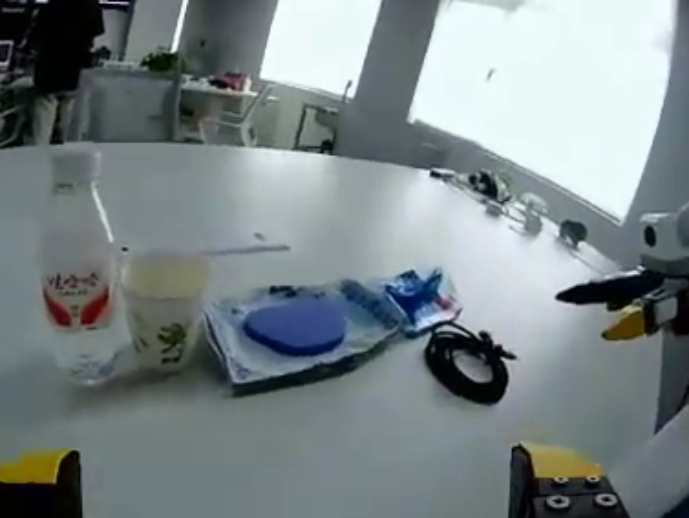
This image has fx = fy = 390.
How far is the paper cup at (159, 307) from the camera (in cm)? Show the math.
Actual size ≈ 9.2 cm
Endpoints: (150, 366), (169, 252)
Size in the image = √((169 − 150)² + (366 − 252)²) = 116 px
Depth = focal length × actual size ÷ size in the image = 390 × 9.2 ÷ 116 = 30.9 cm
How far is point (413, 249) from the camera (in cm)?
67.0
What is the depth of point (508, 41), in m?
1.926
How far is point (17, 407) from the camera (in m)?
0.221
